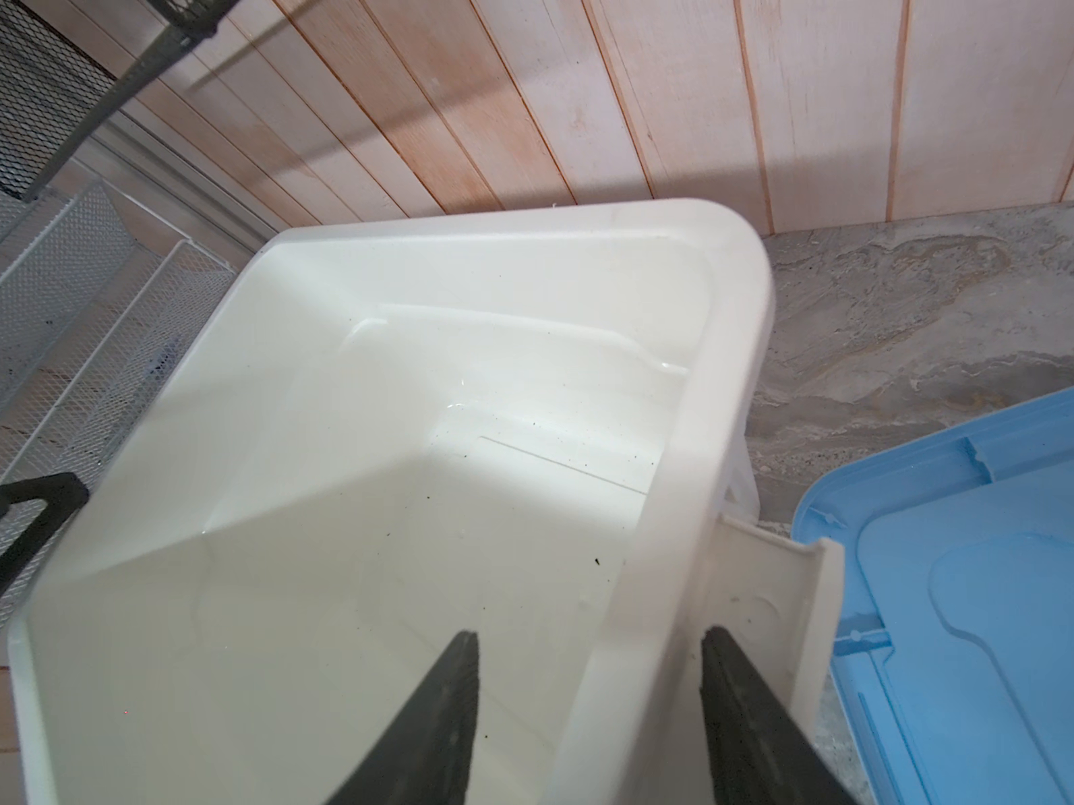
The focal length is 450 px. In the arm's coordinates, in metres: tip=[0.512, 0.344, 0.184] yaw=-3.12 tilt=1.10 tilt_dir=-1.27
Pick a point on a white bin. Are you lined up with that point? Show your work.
White bin: pixel (434, 445)
Spot straight below the gripper: (744, 678)
Gap right in the picture: about -0.228 m
Gap up in the picture: about 0.167 m
Picture right, in the arm's axes = (cos(yaw), sin(yaw)) = (cos(-3.12), sin(-3.12)) = (-1.000, -0.022)
Picture up, in the arm's axes = (-sin(yaw), cos(yaw)) = (0.022, -1.000)
Move = gap right * picture right + gap up * picture up = -0.228 * (-1.000, -0.022) + 0.167 * (0.022, -1.000) = (0.232, -0.162) m
Goal = tip + move = (0.512, 0.344) + (0.232, -0.162) = (0.744, 0.182) m
Length of the move = sqrt(0.232^2 + (-0.162)^2) = 0.283 m
Lined up (within 0.02 m)? 0.283 >= 0.02, so no
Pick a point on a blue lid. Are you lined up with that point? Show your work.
Blue lid: pixel (1054, 630)
Spot straight below the gripper: (744, 678)
Gap right in the picture: about 0.119 m
Gap up in the picture: about 0.012 m
Picture right, in the arm's axes = (cos(yaw), sin(yaw)) = (cos(-3.12), sin(-3.12)) = (-1.000, -0.022)
Picture up, in the arm's axes = (-sin(yaw), cos(yaw)) = (0.022, -1.000)
Move = gap right * picture right + gap up * picture up = 0.119 * (-1.000, -0.022) + 0.012 * (0.022, -1.000) = (-0.119, -0.015) m
Goal = tip + move = (0.512, 0.344) + (-0.119, -0.015) = (0.393, 0.329) m
Length of the move = sqrt((-0.119)^2 + (-0.015)^2) = 0.120 m
Lined up (within 0.02 m)? 0.120 >= 0.02, so no
